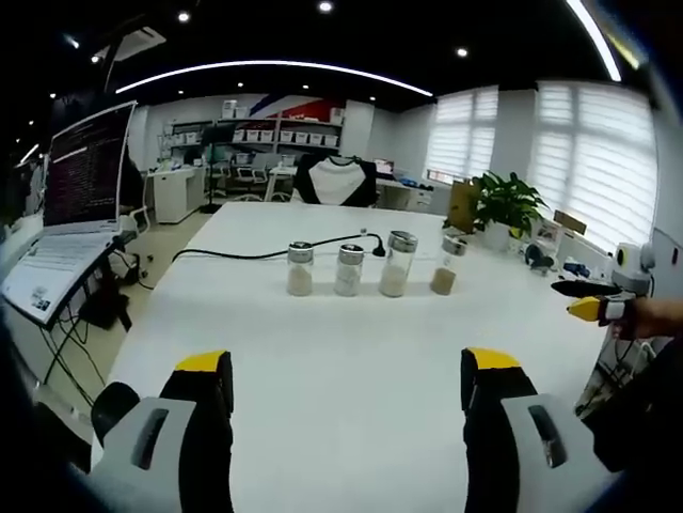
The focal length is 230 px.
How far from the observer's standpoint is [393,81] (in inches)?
118.50

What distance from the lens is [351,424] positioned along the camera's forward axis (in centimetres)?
19.1

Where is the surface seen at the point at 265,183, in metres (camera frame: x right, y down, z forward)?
(-1.594, -1.354, 3.915)

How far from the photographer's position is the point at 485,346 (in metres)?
0.319

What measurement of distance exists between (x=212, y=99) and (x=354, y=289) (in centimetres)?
575.6

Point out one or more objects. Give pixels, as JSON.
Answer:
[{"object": "black cable", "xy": [247, 257]}]

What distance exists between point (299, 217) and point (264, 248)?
328 millimetres

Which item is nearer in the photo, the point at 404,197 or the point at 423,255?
the point at 423,255

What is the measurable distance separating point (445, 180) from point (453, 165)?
0.319 m

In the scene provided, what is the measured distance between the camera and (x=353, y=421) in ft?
0.641

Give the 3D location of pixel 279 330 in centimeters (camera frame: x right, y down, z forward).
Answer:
(-10.4, 11.3, 31.0)

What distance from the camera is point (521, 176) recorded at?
2.015 m

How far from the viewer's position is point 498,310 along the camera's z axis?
42.8 centimetres

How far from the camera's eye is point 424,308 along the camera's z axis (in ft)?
1.363

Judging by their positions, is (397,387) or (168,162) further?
(168,162)

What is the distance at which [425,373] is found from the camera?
0.877 feet

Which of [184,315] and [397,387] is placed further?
[184,315]

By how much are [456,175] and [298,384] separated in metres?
3.819
